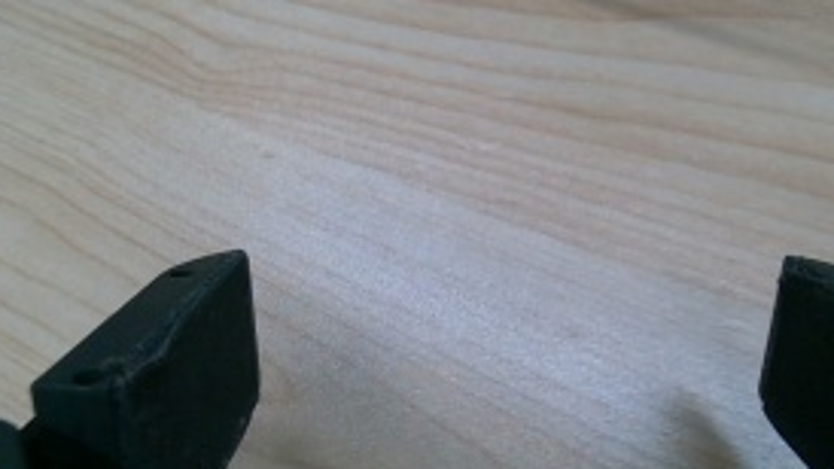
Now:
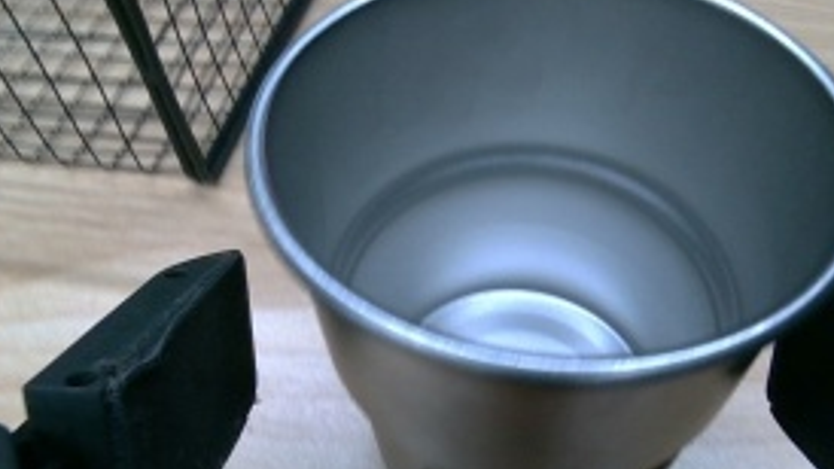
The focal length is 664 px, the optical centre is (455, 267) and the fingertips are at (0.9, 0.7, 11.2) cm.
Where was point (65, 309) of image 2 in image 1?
[685, 57]
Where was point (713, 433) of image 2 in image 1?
out of view
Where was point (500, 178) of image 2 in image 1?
out of view
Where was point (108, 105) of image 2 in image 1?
out of view
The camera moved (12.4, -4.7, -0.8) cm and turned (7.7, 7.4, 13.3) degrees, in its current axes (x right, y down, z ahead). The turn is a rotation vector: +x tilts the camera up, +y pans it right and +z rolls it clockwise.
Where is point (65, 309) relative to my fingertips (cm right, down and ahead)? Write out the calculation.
Same point in image 1: (685, 57)
Lens distortion: small
Without the rotation = (685, 57) rotated by (-7.7, -7.4, -13.3) degrees = (547, 122)
Parallax in x = 547 - 65 = 482 px
Pixels from centre = 547 - 455 = 92 px
Depth = (focal length × move right - pixels from centre × move ahead) / parallax = (664 × 12.4 - 92 × (-0.8)) / 482 = (8233.6 - (-73.6)) / 482 = 8307.2 / 482 = 17.2 cm
Right of the camera = (x - centre x) × depth / focal length = (65 - 455) × 17.2 / 664 = -10.1 cm
Down from the camera = (y - centre y) × depth / focal length = (309 - 267) × 17.2 / 664 = 1.1 cm
Offset = (right, down, depth) - fingertips = (-10.1, 1.1, 17.2) - (0.9, 0.7, 11.2) = (-11.0, 0.4, 6.0) cm
Between the fingers? no
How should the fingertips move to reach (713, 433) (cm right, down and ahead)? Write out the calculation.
Same point in image 1: out of view, so can't triangulate
Estimated depth ≈ 14.7 cm
Right of the camera = (x - centre x) × depth / focal length = (713 - 455) × 14.7 / 664 = 5.7 cm
Down from the camera = (y - centre y) × depth / focal length = (433 - 267) × 14.7 / 664 = 3.7 cm
Offset = (right, down, depth) - fingertips = (5.7, 3.7, 14.7) - (0.9, 0.7, 11.2) = (4.8, 3.0, 3.5) cm
Between the fingers? no
